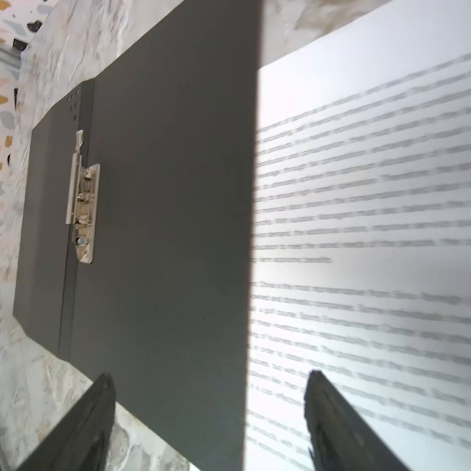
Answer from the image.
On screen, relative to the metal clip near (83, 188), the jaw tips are lower.
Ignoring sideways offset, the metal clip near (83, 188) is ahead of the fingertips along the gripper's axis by 0.236 m.
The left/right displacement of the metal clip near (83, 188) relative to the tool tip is 0.137 m to the left.
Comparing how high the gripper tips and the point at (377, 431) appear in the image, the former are higher.
